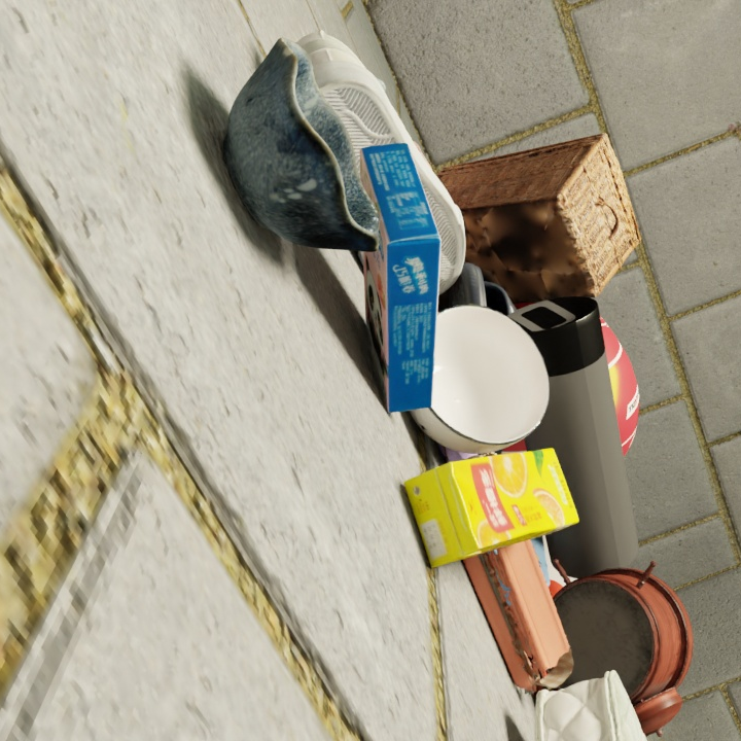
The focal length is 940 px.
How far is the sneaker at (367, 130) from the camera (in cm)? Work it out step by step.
Edges: (313, 33), (460, 275)
Actual size parallel to the image plane ≈ 21.7 cm
Size in the image = √((460 − 313)² + (275 − 33)²) = 283 px
Depth = focal length × actual size / size in the image = 940 × 21.7 / 283 = 72.1 cm
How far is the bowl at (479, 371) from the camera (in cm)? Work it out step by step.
Edges: (477, 306), (477, 454)
Actual size parallel to the image plane ≈ 11.3 cm
Size in the image = 454 − 306 = 148 px
Depth = focal length × actual size / size in the image = 940 × 11.3 / 148 = 71.8 cm
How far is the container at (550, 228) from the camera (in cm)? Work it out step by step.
Edges: (465, 253), (636, 217)
Actual size parallel to the image plane ≈ 16.4 cm
Size in the image = √((636 − 465)² + (253 − 217)²) = 175 px
Depth = focal length × actual size / size in the image = 940 × 16.4 / 175 = 88.1 cm
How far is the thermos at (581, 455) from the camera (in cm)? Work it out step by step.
Edges: (549, 300), (595, 572)
Actual size parallel to the image plane ≈ 23.9 cm
Size in the image = √((595 − 549)² + (572 − 300)²) = 276 px
Depth = focal length × actual size / size in the image = 940 × 23.9 / 276 = 81.4 cm
